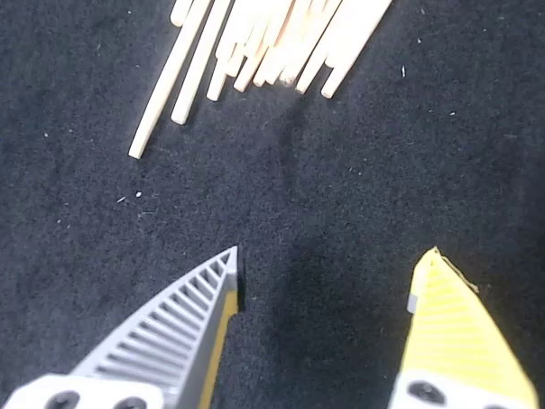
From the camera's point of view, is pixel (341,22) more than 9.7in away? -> No
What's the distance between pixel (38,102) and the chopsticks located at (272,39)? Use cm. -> 10.1
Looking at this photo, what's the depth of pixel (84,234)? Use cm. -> 15.7
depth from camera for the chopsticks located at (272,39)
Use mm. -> 155
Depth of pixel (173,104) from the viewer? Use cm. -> 16.2
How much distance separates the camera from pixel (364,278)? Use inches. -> 5.6
